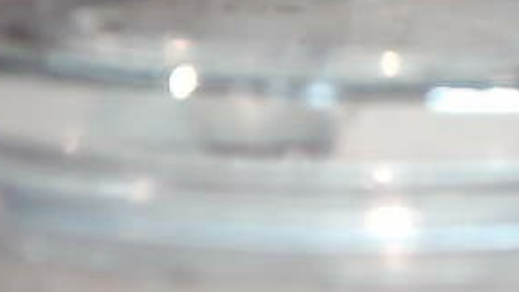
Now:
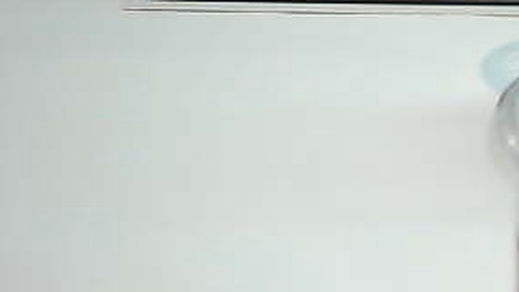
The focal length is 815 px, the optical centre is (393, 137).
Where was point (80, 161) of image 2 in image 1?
out of view
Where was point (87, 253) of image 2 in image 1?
out of view
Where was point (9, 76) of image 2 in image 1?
out of view
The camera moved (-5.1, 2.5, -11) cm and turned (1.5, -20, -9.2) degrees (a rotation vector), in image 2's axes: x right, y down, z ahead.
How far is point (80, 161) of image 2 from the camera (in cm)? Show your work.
Same point in image 1: out of view, so can't triangulate
Depth ≈ 41.5 cm
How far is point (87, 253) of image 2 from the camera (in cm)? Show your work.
Same point in image 1: out of view, so can't triangulate
Depth ≈ 35.5 cm
